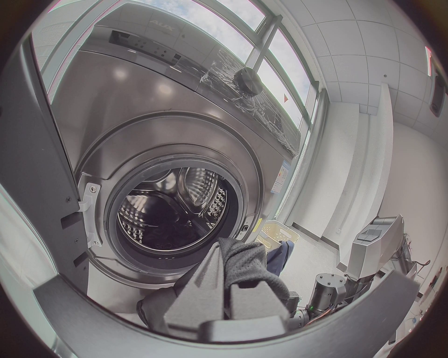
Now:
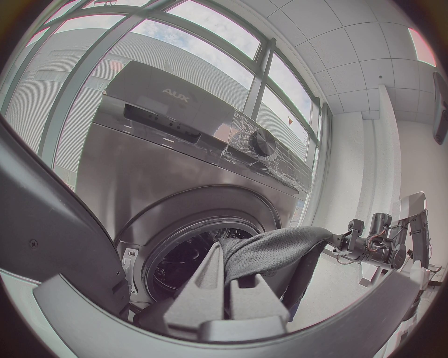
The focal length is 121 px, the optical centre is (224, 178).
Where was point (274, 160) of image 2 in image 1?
[260, 104]
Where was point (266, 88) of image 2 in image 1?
[264, 61]
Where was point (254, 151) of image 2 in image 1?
[238, 87]
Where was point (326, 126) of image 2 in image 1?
[322, 111]
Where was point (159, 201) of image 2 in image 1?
[127, 123]
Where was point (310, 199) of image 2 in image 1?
[297, 178]
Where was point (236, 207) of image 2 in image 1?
[214, 147]
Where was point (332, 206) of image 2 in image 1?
[317, 189]
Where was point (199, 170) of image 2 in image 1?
[174, 93]
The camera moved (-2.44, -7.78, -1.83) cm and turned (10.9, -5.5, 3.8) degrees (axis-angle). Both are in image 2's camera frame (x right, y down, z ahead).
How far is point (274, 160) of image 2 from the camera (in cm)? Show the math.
In image 1: (260, 104)
Lens distortion: too large to triangulate
Depth ≈ 26.6 cm
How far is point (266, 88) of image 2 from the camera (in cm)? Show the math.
In image 1: (264, 61)
Lens distortion: too large to triangulate
Depth ≈ 123.6 cm
